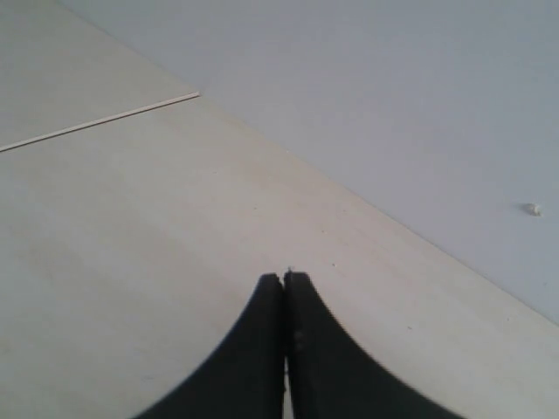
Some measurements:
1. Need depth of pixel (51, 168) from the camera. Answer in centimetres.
~41.5 centimetres
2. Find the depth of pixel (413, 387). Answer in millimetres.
~388 millimetres
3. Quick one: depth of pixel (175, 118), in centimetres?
~60.2 centimetres
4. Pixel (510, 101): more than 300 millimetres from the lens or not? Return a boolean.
True
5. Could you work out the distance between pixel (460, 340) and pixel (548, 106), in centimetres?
~30.6 centimetres
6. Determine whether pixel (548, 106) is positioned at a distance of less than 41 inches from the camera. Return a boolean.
True
